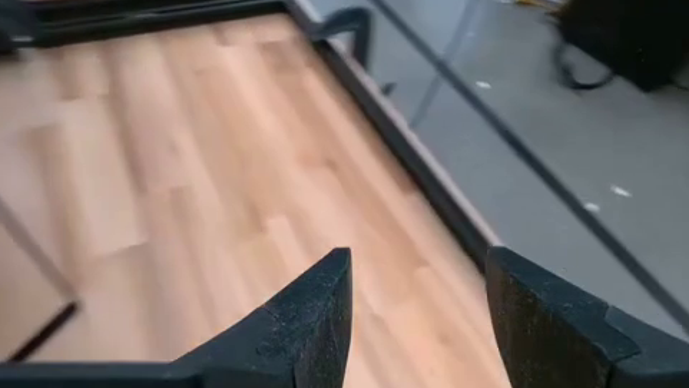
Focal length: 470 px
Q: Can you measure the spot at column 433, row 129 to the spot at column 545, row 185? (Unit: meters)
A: Approx. 0.474m
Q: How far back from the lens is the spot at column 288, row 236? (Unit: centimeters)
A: Approx. 42.8cm
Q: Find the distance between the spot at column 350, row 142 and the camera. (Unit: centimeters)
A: Approx. 51.3cm
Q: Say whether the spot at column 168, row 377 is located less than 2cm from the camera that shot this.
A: No
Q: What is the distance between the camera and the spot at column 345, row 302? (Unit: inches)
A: Approx. 3.6in
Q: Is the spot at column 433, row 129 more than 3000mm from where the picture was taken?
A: No
